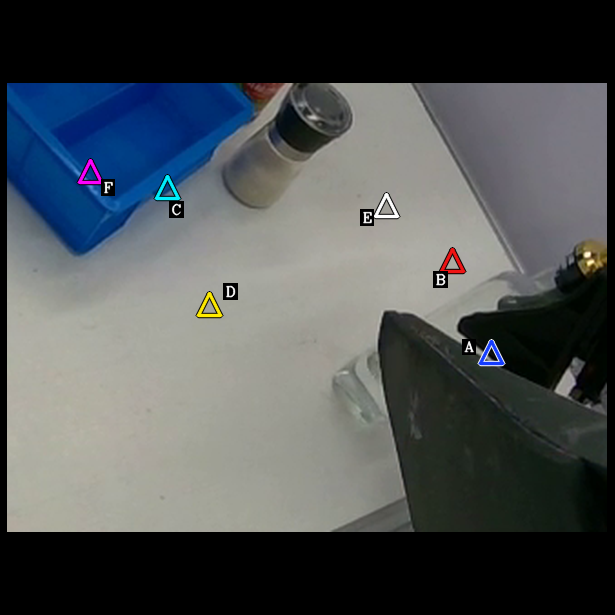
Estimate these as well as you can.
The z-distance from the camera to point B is 836 mm.
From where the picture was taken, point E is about 813 mm away.
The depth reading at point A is 527 mm.
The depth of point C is 559 mm.
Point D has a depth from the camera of 626 mm.
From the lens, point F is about 605 mm away.
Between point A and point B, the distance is 323 mm.
